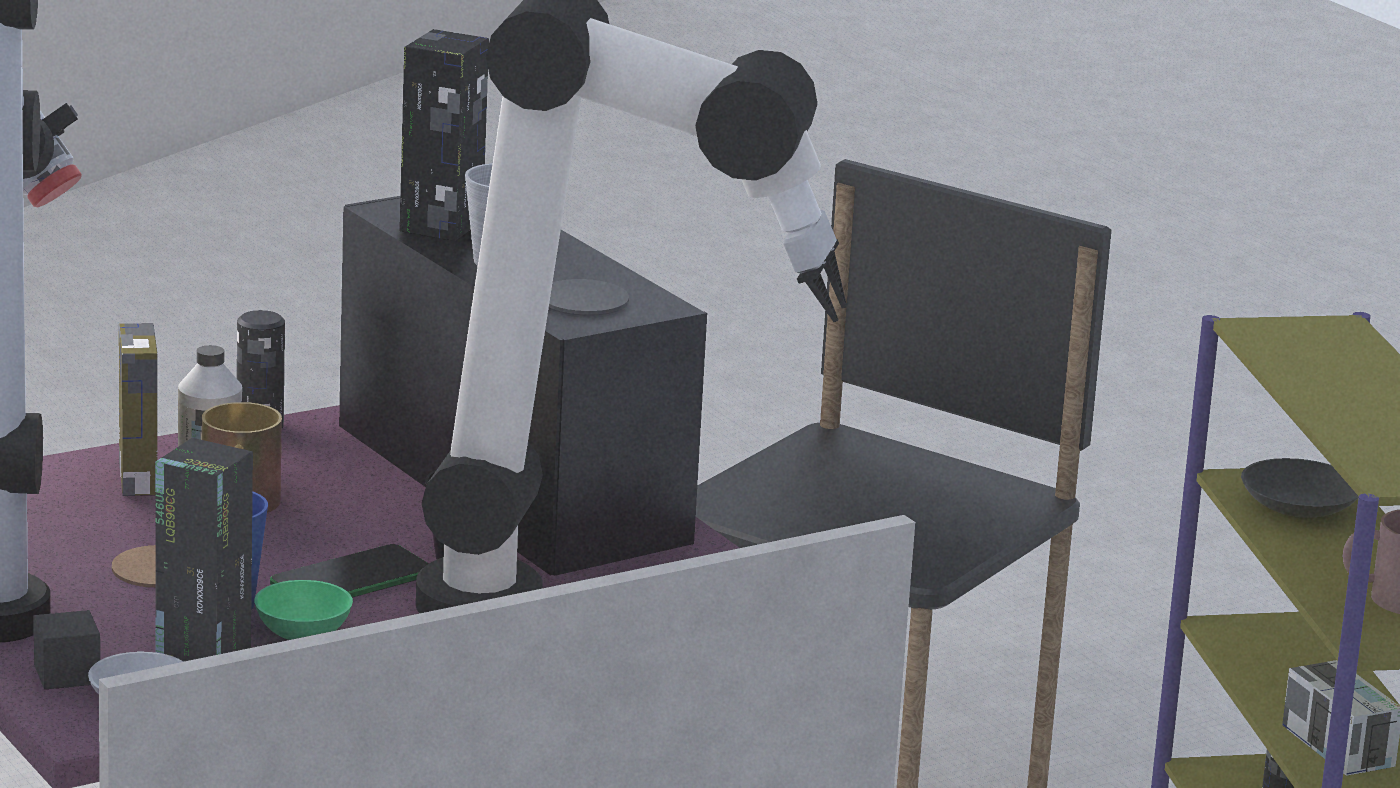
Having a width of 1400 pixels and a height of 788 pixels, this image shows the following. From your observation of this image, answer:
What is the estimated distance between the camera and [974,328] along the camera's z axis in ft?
17.286

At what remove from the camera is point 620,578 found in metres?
3.660

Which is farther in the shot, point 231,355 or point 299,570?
point 231,355

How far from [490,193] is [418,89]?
0.416m

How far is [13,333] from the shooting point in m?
3.705

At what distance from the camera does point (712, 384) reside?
268.22 inches

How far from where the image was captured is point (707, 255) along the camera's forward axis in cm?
743.2

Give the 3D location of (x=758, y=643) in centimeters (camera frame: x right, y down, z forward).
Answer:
(5.7, 24.4, 376.8)

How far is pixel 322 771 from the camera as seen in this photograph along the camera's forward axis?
354.5cm

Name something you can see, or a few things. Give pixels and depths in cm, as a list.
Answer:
- bowl [303, 607]: 387.9 cm

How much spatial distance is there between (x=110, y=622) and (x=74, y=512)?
0.901 feet

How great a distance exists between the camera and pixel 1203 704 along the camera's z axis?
5730mm

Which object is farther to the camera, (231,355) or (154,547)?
(231,355)

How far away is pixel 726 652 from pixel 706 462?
8.979ft

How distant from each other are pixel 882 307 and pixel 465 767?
1.840 m

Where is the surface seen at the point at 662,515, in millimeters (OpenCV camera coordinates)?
(-40, 128, 4065)

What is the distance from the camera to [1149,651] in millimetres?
5890
